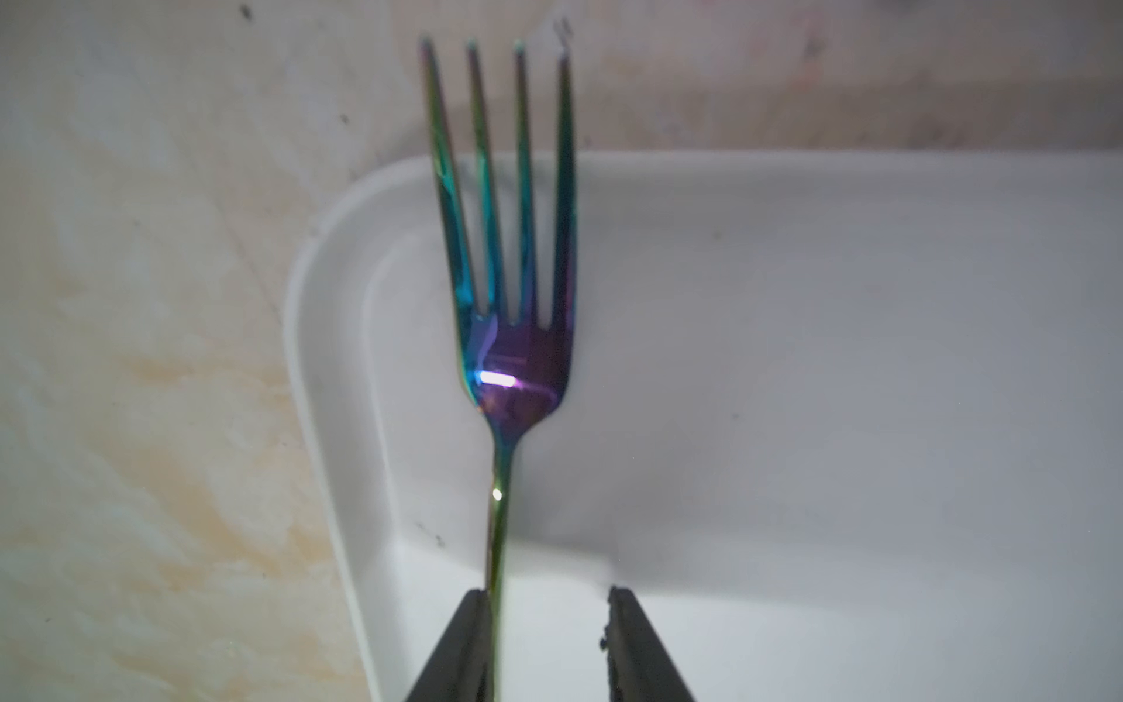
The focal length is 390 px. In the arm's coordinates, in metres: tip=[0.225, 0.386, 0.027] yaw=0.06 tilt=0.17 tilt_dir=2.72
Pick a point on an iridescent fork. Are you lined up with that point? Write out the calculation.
Iridescent fork: at (513, 364)
Spot straight below the gripper: (576, 586)
Error right in the image ≈ -0.013 m
Error up in the image ≈ 0.054 m
Image right, in the arm's axes = (cos(yaw), sin(yaw)) = (cos(0.06), sin(0.06)) = (0.998, 0.060)
Image up, in the arm's axes = (-sin(yaw), cos(yaw)) = (-0.060, 0.998)
Move = error right × image right + error up × image up = -0.013 × (0.998, 0.060) + 0.054 × (-0.060, 0.998) = (-0.016, 0.053) m
New position = tip + move = (0.225, 0.386) + (-0.016, 0.053) = (0.209, 0.439) m
Length of the move = √((-0.016)² + 0.053²) = 0.055 m
Lined up (within 0.02 m)? 0.055 ≥ 0.02, so no
